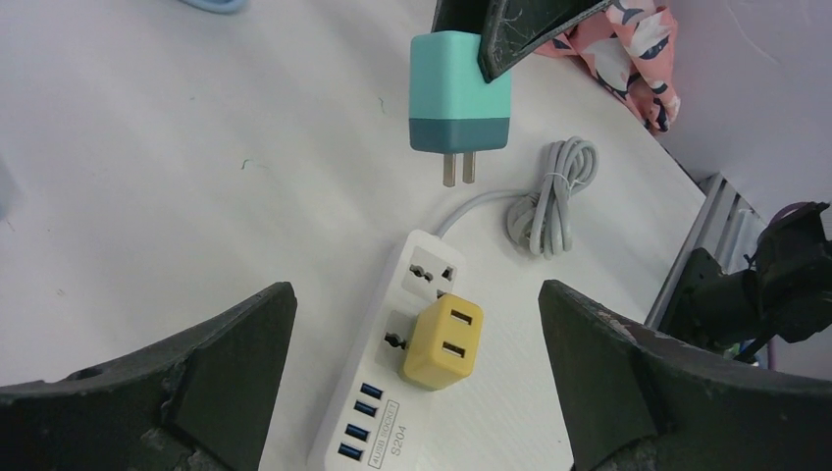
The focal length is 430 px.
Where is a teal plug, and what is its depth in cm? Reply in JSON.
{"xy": [460, 107], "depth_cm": 16.4}
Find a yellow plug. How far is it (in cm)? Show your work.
Pixel: (442, 343)
Edges: (431, 389), (457, 296)
Apparent size = sqrt((457 - 431)**2 + (389 - 296)**2) = 97 px
Real size ~ 5.0 cm
Distance from the camera = focal length * real size / apparent size = 430 * 5.0 / 97 = 22.2 cm
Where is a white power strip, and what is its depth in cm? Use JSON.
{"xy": [374, 427], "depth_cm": 22.0}
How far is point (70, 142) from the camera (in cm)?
24.1
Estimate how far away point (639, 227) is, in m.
0.472
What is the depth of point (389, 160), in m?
0.345
